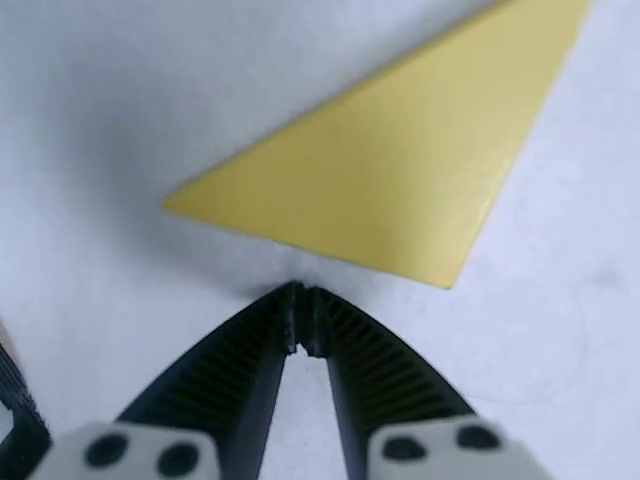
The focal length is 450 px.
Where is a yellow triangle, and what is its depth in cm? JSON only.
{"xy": [383, 180], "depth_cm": 11.2}
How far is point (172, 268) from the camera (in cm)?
13.2
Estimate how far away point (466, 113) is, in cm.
10.2
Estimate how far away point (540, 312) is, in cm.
12.6
